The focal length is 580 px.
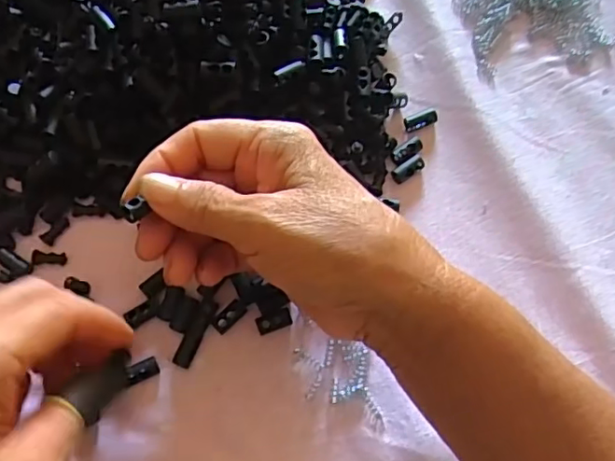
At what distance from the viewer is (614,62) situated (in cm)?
36.0

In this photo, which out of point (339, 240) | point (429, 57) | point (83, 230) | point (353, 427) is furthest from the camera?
point (429, 57)

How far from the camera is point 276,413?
0.288 metres

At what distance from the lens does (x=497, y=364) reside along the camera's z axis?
22.6cm

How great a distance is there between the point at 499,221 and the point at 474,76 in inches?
3.60

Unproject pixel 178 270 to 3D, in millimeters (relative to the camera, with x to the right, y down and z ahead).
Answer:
(-55, 17, 252)

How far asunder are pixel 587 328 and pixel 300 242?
0.177 meters

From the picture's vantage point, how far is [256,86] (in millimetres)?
307

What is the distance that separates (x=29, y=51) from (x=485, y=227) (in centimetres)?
26.7

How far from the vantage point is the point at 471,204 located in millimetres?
327

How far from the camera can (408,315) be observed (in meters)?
0.228

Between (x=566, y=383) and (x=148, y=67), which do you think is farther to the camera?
(x=148, y=67)

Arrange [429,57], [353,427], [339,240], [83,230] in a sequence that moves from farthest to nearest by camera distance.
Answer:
[429,57]
[83,230]
[353,427]
[339,240]

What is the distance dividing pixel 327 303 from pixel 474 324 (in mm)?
58

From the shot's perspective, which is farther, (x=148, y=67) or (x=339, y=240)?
(x=148, y=67)

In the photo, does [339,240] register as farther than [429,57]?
No

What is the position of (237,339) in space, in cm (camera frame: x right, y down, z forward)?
(-3.6, 5.6, 29.9)

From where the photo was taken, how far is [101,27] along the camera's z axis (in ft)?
0.985

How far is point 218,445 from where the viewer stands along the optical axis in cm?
28.2

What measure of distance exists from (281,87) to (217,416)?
0.564 feet

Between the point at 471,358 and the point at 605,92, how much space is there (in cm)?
21.8

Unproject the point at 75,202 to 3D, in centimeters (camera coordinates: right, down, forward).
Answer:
(-12.6, -1.5, 31.8)

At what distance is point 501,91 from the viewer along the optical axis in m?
0.352
